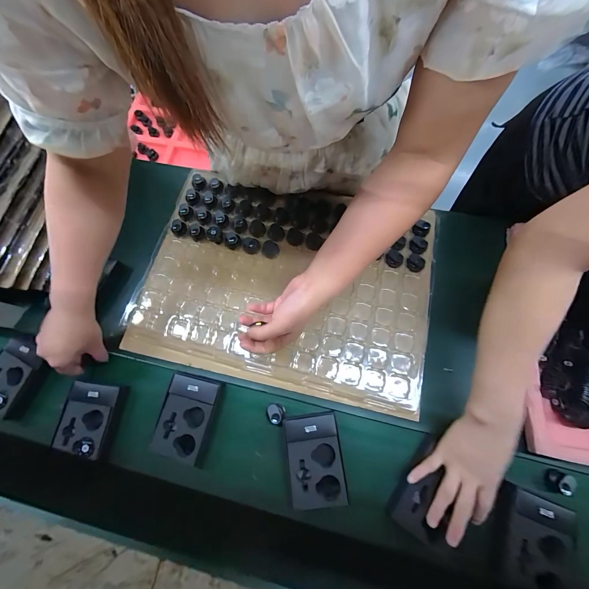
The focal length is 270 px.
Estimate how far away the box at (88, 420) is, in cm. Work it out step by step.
Edges: (104, 384), (79, 457)
Physical size ≈ 12.4 cm
Size in the image = √((104 - 79)² + (457 - 384)²) = 77 px
Depth = focal length · physical size / size in the image = 270 · 12.4 / 77 = 43.5 cm
